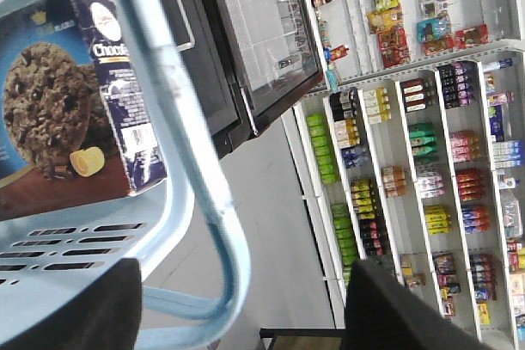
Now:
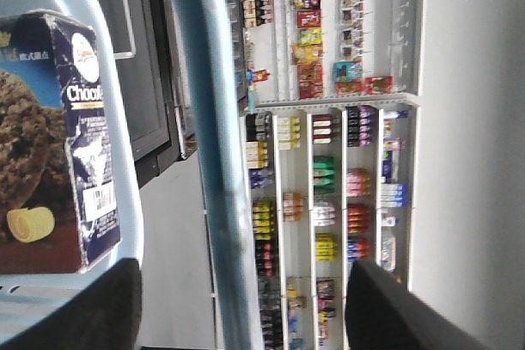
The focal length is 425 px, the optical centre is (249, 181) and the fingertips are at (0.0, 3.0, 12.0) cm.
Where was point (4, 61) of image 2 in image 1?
[45, 35]
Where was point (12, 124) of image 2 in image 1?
[61, 84]
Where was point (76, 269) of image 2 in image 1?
[127, 193]
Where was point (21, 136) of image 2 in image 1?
[68, 93]
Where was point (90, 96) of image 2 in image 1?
[114, 52]
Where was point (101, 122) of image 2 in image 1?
[129, 73]
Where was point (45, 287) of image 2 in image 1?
[117, 223]
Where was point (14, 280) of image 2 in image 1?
[89, 214]
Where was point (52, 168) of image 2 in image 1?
[95, 114]
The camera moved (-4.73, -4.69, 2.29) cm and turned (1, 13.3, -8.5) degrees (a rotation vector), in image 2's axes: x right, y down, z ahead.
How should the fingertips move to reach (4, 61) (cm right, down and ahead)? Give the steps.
In image 1: (45, 35)
Lens distortion: small
Without the rotation = (45, 35) rotated by (-1, -13.3, 8.5) degrees = (-63, -18)
Parallax in y = -18 - 61 = -79 px
Pixels from centre = -18 - 181 = -199 px
Depth = (focal length · move down - pixels from centre · move ahead) / parallax = (425 · (-4.69) - (-199) · 2.29) / (-79) = (-1993.25 - (-455.71)) / (-79) = -1537.54 / (-79) = 19.5 cm
Right of the camera ≈ -11.1 cm
Down from the camera ≈ -5.4 cm
Offset = (right, down, depth) - fingertips = (-11.1, -5.4, 19.5) - (0.0, 3.0, 12.0) = (-11.1, -8.4, 7.5) cm
Between the fingers? no
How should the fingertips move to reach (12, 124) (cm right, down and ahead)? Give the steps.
In image 1: (61, 84)
Lens distortion: small
Without the rotation = (61, 84) rotated by (-1, -13.3, 8.5) degrees = (-52, 40)
Parallax in y = 40 - 124 = -84 px
Pixels from centre = 40 - 181 = -141 px
Depth = (focal length · move down - pixels from centre · move ahead) / parallax = (425 · (-4.69) - (-141) · 2.29) / (-84) = (-1993.25 - (-322.89)) / (-84) = -1670.36 / (-84) = 19.9 cm
Right of the camera = (x - centre x) · depth / focal length = (12 - 249) · 19.9 / 425 = -11.1 cm
Down from the camera = (y - centre y) · depth / focal length = (124 - 181) · 19.9 / 425 = -2.7 cm
Offset = (right, down, depth) - fingertips = (-11.1, -2.7, 19.9) - (0.0, 3.0, 12.0) = (-11.1, -5.7, 7.9) cm
Between the fingers? no
